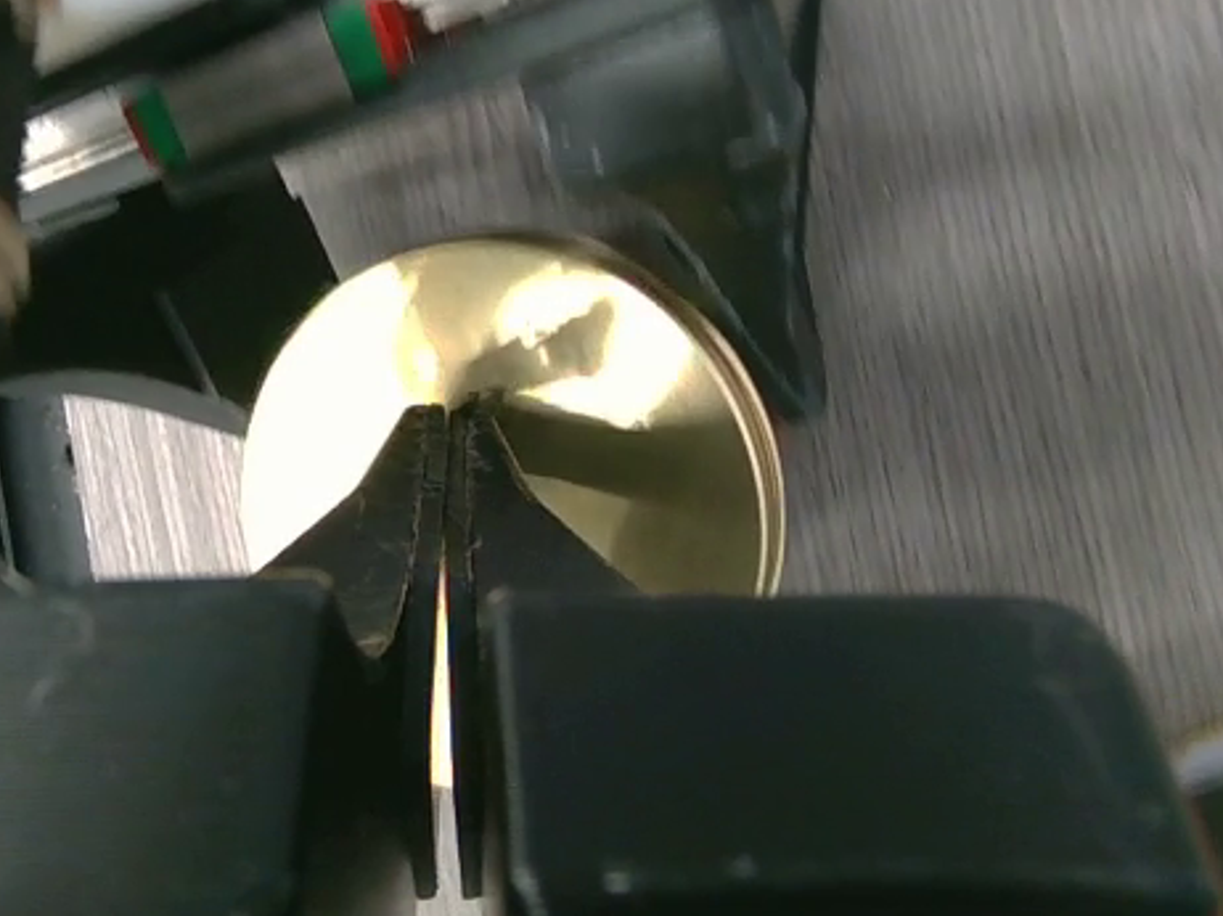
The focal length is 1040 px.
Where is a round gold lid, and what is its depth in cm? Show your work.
Location: (634, 416)
Endpoints: (261, 392), (768, 426)
Size in pixels = sqrt((768 - 261)^2 + (426 - 392)^2) = 508 px
Real size: about 7.7 cm
Distance = focal length * real size / size in pixels = 1040 * 7.7 / 508 = 15.8 cm
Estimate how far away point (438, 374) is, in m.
0.155
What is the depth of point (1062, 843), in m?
0.030
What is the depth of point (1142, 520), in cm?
17.8
